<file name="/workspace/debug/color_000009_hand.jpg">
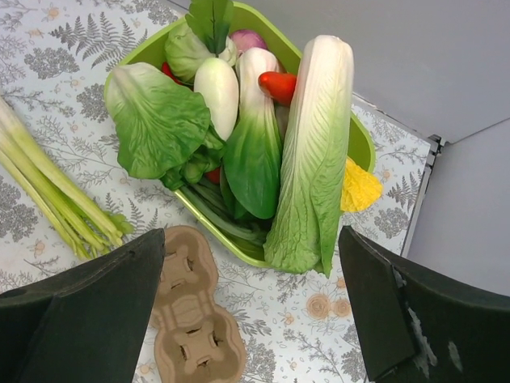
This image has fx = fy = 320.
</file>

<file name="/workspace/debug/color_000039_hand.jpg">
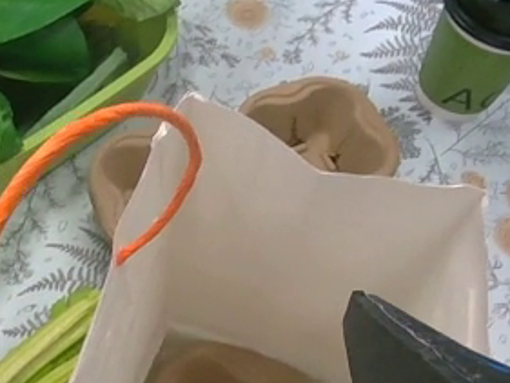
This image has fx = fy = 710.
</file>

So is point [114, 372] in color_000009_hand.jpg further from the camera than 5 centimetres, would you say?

yep

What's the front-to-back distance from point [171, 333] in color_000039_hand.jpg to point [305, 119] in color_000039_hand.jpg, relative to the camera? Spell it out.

eleven centimetres

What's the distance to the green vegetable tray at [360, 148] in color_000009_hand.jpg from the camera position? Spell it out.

forty-nine centimetres

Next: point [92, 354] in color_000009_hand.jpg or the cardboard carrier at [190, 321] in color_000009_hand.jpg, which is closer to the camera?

point [92, 354] in color_000009_hand.jpg

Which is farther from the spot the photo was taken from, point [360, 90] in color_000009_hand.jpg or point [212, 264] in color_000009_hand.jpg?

point [360, 90] in color_000009_hand.jpg

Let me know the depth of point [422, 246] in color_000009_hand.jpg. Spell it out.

fifty-six centimetres

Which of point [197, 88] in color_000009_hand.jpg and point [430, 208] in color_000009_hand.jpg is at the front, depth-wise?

point [197, 88] in color_000009_hand.jpg

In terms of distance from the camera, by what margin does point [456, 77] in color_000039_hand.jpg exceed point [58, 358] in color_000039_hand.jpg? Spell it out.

thirteen centimetres

